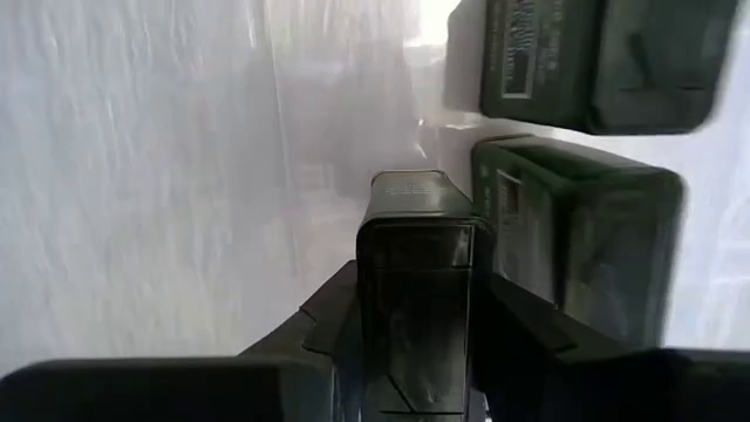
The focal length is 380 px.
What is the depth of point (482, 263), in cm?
8.2
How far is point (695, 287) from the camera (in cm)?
19.6
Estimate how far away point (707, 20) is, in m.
0.081
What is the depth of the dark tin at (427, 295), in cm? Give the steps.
Real size ≈ 2.4 cm
Edges: (359, 295), (470, 295)
Size in pixels = 470 - 359 = 111 px
Depth = focal length × real size / size in pixels = 380 × 2.4 / 111 = 8.2 cm
